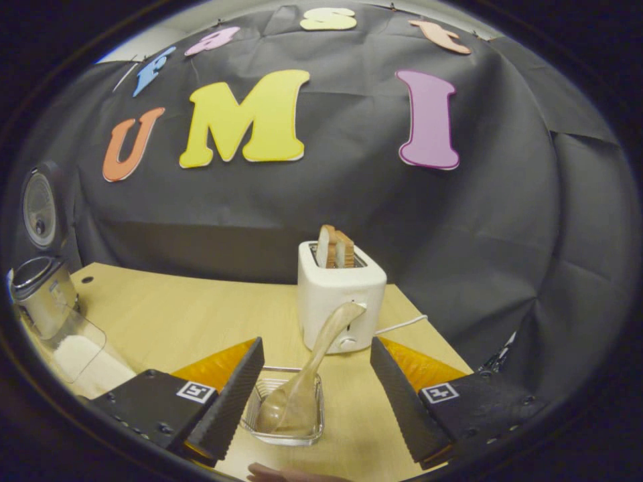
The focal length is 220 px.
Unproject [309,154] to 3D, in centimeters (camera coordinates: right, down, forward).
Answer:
(-2.4, -21.6, 45.2)

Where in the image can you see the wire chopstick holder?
[287,414]

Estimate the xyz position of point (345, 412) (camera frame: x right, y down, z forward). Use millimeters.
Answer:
(34, 246, 197)

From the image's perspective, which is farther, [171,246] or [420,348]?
[171,246]

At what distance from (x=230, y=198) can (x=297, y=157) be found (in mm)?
194

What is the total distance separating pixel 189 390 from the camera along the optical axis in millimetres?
56

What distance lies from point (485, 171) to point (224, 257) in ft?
2.386

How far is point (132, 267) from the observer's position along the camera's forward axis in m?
0.584

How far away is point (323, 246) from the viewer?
1.298 ft

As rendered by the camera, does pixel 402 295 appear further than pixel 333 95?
Yes

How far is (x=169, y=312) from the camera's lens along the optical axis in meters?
0.383

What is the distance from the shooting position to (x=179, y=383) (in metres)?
0.059

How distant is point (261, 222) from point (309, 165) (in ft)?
0.609

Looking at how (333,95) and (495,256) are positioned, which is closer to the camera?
(333,95)

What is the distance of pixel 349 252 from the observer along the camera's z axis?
1.181ft

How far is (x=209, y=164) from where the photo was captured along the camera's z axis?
0.482 m

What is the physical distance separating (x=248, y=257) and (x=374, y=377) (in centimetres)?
43.0

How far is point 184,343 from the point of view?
297 mm
